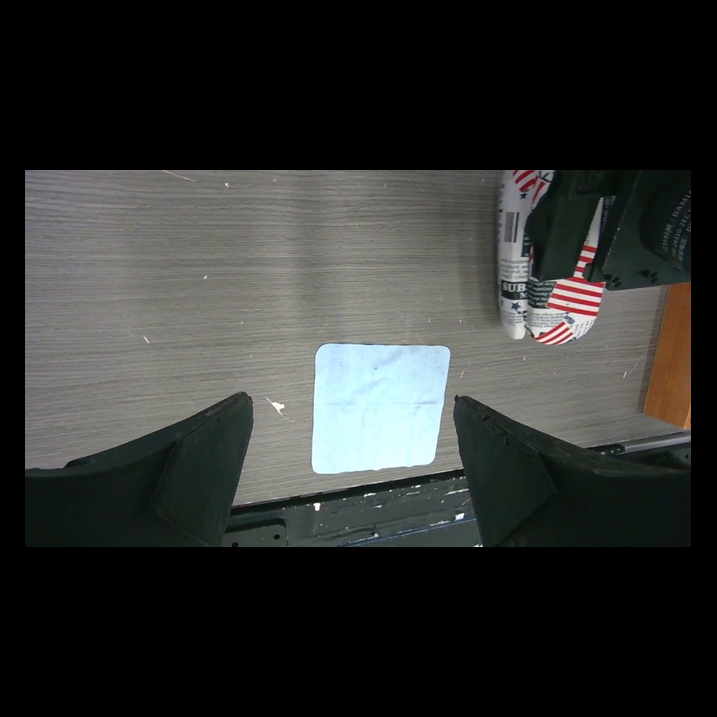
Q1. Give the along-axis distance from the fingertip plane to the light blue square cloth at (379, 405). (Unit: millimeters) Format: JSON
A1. {"answer_mm": 103}

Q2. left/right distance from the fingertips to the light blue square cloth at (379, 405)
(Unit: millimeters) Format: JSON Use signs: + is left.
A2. {"left_mm": -24}

